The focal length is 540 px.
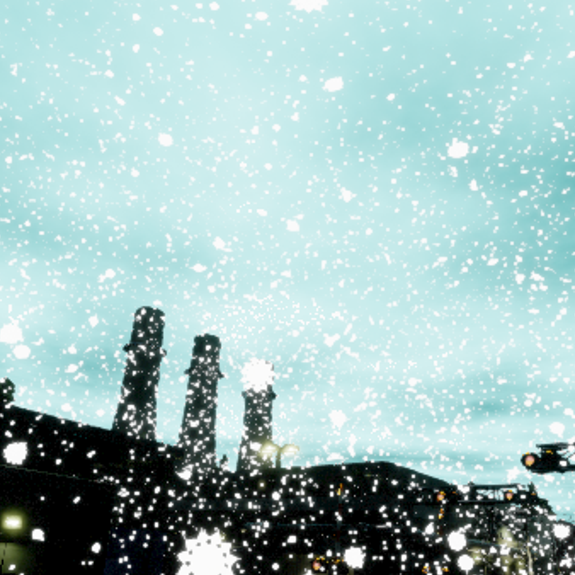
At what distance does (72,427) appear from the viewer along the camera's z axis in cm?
3043

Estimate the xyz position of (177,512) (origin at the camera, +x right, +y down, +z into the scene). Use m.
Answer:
(-10.66, 22.20, 49.10)

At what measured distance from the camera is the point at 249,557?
120 ft

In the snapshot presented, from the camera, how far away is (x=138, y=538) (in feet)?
107

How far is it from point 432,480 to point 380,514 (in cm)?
865

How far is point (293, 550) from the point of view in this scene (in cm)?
3994

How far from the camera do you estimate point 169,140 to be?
18.2 feet

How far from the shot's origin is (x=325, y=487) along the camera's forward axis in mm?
40645

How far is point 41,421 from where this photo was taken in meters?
29.1

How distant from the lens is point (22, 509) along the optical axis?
20.0 meters

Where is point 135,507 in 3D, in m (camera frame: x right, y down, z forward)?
(-10.03, 14.73, 33.22)

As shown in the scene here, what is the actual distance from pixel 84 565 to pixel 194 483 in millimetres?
28662

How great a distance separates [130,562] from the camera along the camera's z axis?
3173 cm

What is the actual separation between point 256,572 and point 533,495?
18.9m

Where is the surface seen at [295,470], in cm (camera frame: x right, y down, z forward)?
(55, 1539, 4269)
